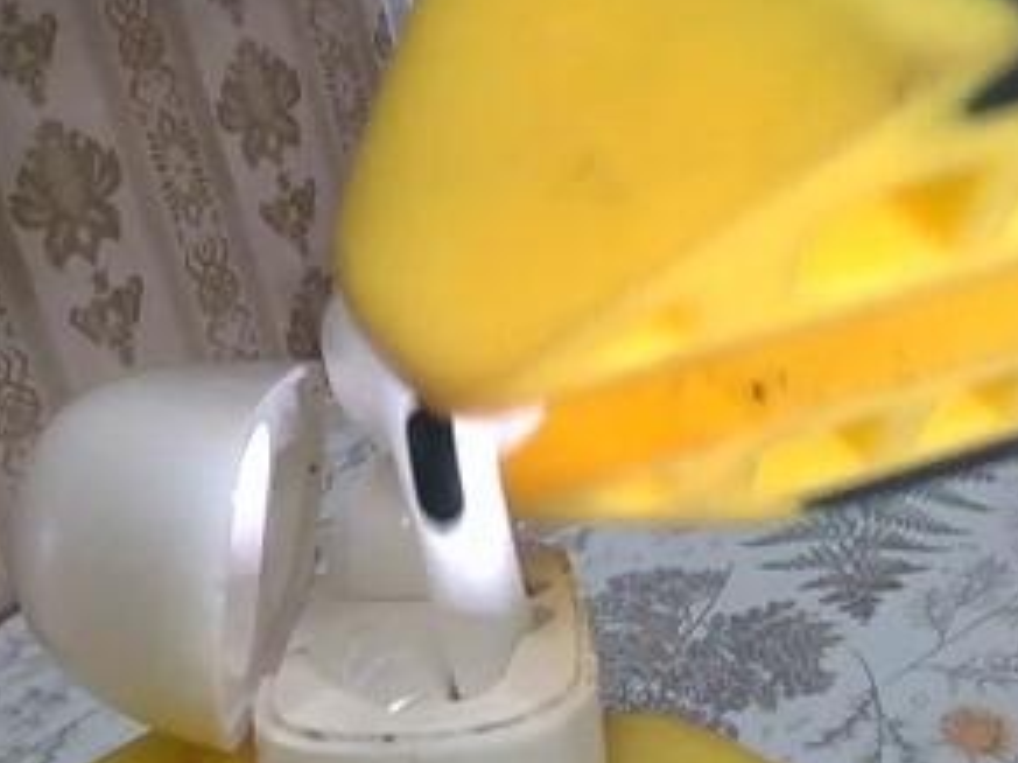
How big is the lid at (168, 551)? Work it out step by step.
Physical span ≈ 2.1 cm
Edges: (160, 730), (177, 374)
Span in pixels = √((177 − 160)² + (730 − 374)²) = 356 px
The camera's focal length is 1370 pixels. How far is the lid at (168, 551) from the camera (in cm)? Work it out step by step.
Distance from the camera = focal length × physical span ÷ span in pixels = 1370 × 2.1 ÷ 356 = 8.1 cm
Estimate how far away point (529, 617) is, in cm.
8.0
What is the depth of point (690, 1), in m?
0.065
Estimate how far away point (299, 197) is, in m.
0.784
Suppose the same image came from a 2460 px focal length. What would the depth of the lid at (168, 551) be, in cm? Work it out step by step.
Distance from the camera = focal length × physical span ÷ span in pixels = 2460 × 2.1 ÷ 356 = 14.5 cm
